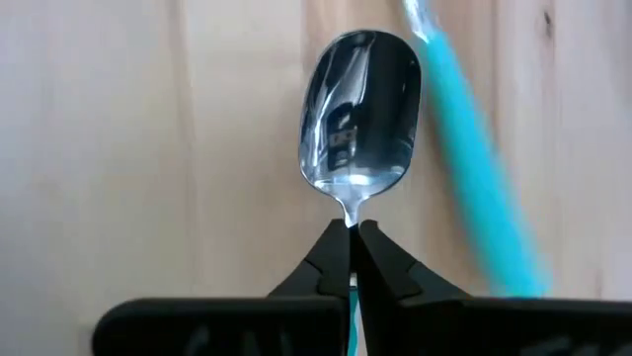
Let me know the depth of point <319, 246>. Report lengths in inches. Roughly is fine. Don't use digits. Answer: Three inches.
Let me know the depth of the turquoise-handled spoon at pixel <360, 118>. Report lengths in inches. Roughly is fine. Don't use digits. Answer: Four inches.
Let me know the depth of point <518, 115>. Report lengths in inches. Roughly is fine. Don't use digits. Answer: Five inches.
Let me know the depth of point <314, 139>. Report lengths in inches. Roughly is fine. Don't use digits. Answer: Four inches.
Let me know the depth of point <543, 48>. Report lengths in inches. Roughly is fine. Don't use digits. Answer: Five inches.
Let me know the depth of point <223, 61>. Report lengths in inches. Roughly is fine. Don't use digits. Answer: Four inches.
